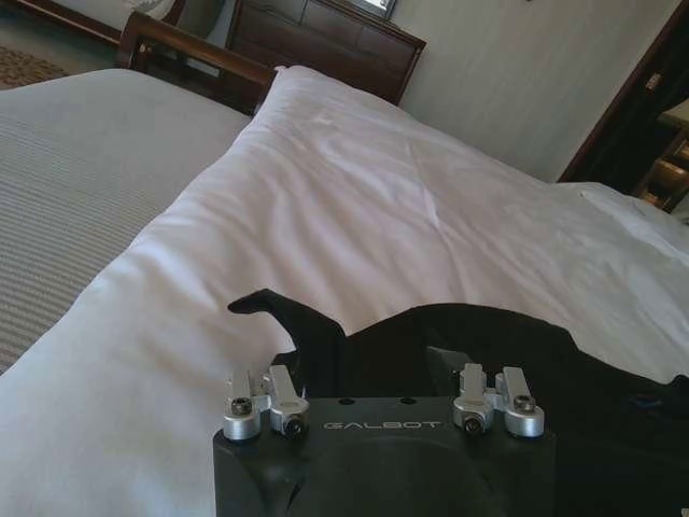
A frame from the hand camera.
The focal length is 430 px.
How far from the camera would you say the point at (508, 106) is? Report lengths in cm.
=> That's 325.3 centimetres.
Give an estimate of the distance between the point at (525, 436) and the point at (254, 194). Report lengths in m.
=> It's about 0.377 metres.
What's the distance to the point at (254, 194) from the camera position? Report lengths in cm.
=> The depth is 44.7 centimetres.
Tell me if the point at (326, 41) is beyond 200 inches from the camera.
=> No
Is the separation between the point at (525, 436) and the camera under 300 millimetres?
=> Yes
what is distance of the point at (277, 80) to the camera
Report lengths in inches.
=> Maybe 49.4 inches.
